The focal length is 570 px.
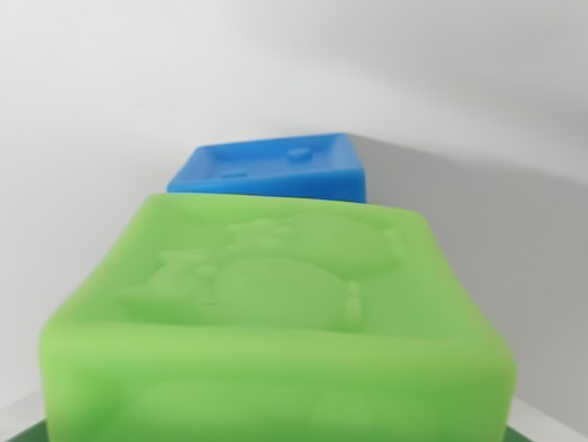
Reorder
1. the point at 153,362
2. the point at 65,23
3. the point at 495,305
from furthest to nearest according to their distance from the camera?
the point at 495,305 → the point at 65,23 → the point at 153,362

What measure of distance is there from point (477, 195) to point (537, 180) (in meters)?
0.02

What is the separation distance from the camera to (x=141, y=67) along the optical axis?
18.9 centimetres

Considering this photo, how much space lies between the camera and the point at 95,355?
0.07 meters

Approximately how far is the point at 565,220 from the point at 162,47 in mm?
152

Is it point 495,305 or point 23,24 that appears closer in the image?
point 23,24

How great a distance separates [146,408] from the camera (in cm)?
7.2

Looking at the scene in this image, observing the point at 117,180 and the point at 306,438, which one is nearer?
the point at 306,438

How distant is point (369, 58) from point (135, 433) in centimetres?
14.7

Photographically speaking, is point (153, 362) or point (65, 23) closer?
point (153, 362)

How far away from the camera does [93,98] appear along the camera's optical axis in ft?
0.63

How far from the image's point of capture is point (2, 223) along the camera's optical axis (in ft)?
0.68

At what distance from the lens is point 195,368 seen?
69 millimetres

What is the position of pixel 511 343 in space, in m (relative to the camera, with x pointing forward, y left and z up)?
(0.221, -0.082, -0.047)

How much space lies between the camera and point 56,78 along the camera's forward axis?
0.19 m

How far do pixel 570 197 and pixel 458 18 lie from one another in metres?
0.07

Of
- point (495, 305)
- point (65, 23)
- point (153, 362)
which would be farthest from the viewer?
point (495, 305)

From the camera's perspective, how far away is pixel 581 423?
0.23 meters

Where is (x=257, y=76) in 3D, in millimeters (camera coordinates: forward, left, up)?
(190, 12, 48)

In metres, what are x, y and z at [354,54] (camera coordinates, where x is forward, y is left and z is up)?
(0.188, -0.020, 0.055)

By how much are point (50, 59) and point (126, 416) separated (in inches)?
6.00

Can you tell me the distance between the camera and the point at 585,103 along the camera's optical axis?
193mm

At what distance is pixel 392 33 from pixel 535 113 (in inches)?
2.19
